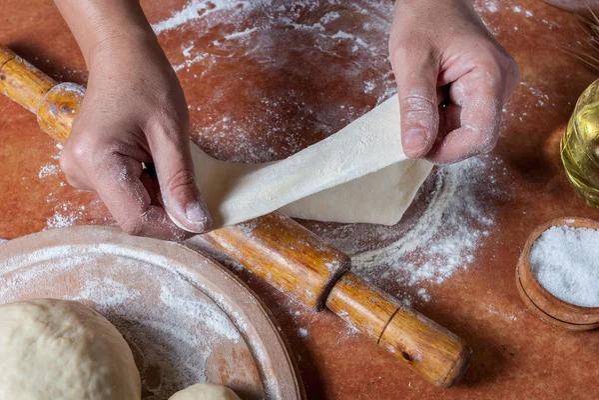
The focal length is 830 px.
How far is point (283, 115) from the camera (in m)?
0.81
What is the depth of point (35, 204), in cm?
78.0
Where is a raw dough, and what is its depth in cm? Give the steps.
Pixel: (320, 177)
Opposite edges: (203, 195), (426, 161)
Apparent span = sqrt((426 - 203)^2 + (195 - 161)^2) = 226 px
True span: about 18.0 cm
Depth = focal length * true span / apparent span = 830 * 18.0 / 226 = 66.1 cm
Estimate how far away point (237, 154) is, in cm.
79.1
